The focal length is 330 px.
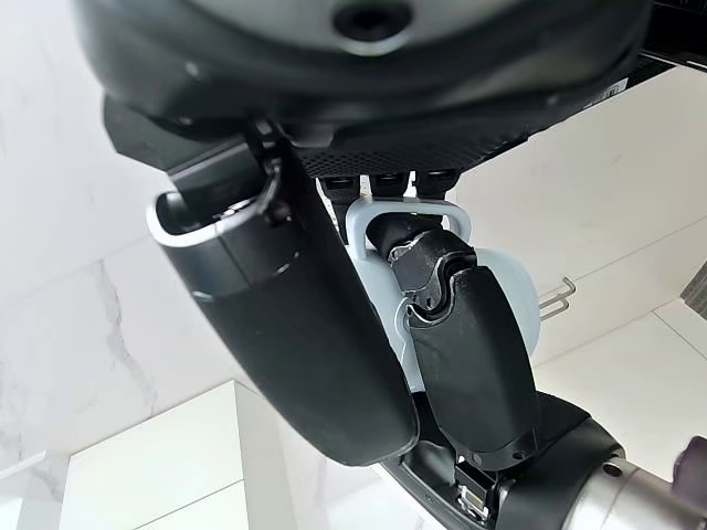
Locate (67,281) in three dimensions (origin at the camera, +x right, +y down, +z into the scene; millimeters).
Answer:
(-564, 10, 665)

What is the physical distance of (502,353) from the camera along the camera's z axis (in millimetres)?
129

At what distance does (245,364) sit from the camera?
0.08 metres

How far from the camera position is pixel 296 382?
7.8cm

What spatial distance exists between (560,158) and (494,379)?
1.395ft

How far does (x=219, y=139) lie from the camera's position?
0.06 metres

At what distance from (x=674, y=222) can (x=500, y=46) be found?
0.83 meters

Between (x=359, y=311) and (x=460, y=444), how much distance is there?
0.10 m

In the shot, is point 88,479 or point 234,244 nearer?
point 234,244

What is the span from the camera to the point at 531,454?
0.442 ft

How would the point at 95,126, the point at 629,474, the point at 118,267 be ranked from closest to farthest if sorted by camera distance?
the point at 629,474
the point at 95,126
the point at 118,267

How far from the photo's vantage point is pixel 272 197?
0.06m

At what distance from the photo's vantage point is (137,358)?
84.0cm

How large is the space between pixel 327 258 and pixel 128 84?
0.141 ft

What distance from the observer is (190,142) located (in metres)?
0.06

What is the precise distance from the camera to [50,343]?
74.6 centimetres

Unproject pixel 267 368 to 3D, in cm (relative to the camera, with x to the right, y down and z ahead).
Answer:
(-1.9, 2.1, 7.6)

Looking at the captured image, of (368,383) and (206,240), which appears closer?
(206,240)

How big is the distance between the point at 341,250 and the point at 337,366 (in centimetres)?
2.7

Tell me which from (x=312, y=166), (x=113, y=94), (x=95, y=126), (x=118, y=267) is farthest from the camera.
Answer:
(x=118, y=267)

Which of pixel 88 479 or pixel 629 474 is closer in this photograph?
pixel 629 474

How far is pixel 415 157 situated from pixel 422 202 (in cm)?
8.1

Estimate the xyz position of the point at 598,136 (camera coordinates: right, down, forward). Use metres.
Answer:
(0.321, -0.181, 0.430)
